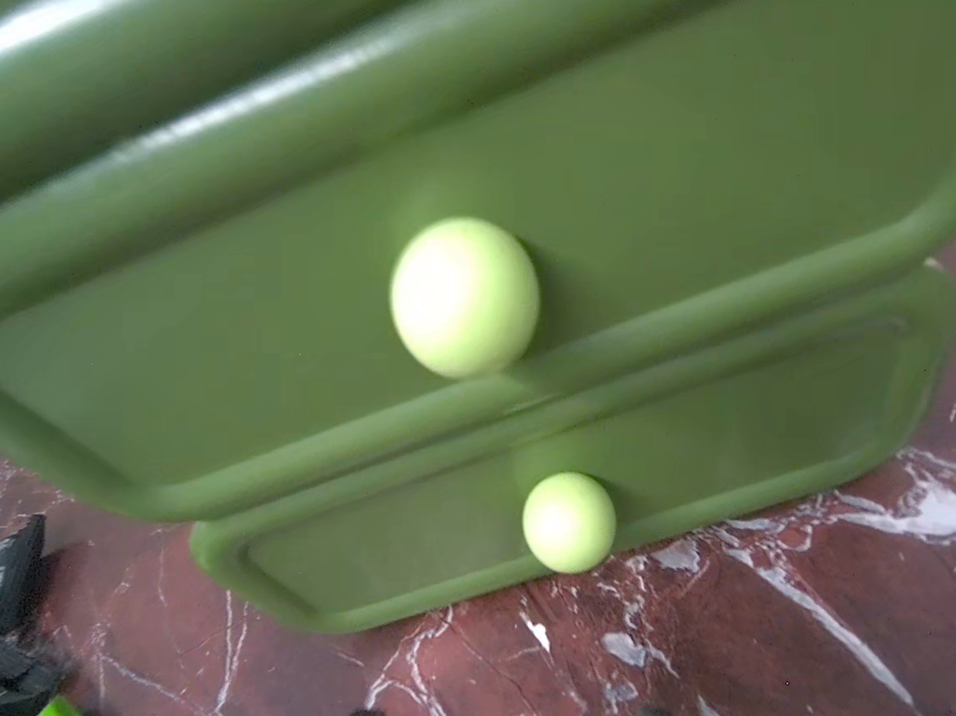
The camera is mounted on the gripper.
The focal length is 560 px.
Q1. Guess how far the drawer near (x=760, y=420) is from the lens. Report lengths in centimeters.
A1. Approx. 14.1 cm.

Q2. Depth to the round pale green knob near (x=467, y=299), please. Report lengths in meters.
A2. Approx. 0.086 m.

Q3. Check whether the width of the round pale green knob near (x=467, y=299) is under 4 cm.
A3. Yes.

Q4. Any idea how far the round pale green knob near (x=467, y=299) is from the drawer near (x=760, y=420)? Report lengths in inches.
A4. Approx. 3.6 in.

